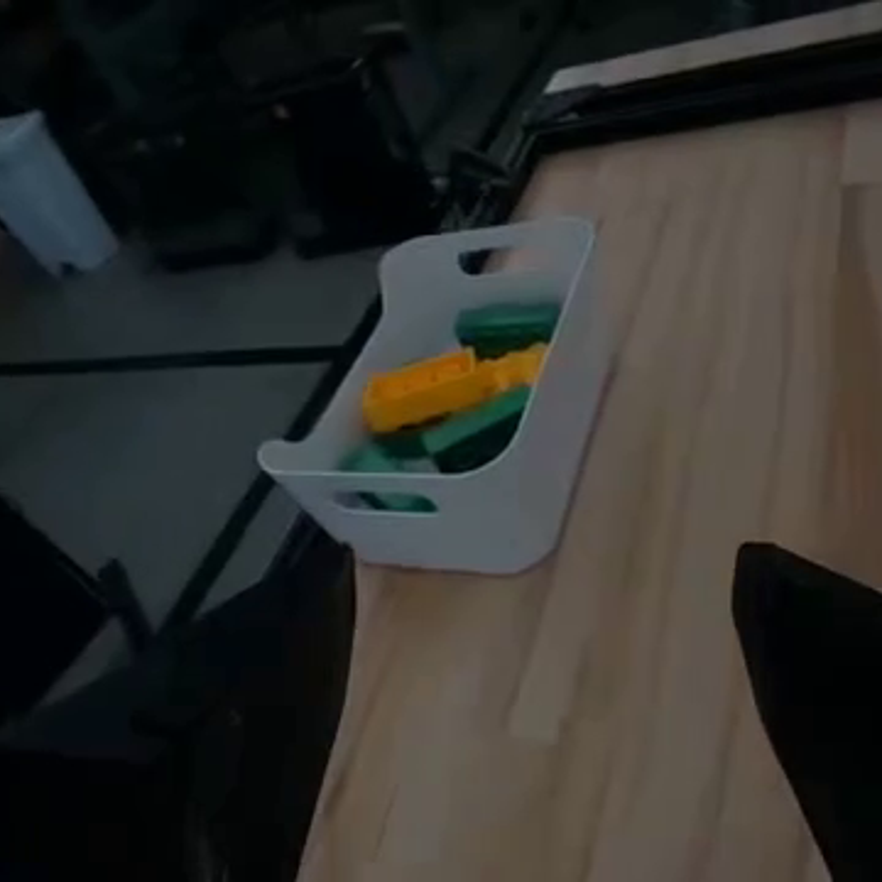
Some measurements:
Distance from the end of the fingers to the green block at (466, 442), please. around 30.9 centimeters
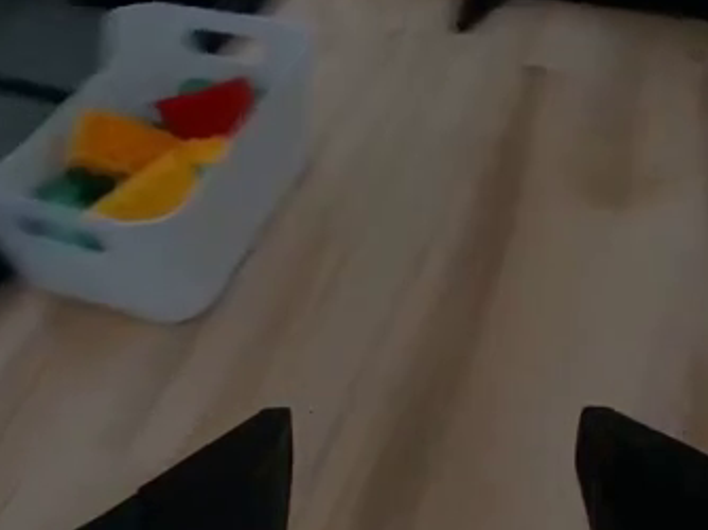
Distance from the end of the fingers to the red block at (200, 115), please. around 38.7 centimeters
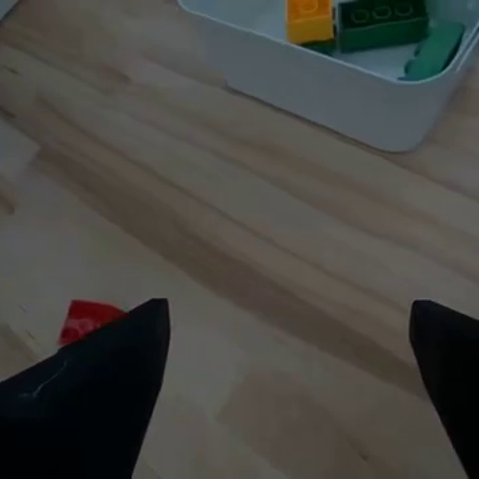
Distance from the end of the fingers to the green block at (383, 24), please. around 29.2 centimeters
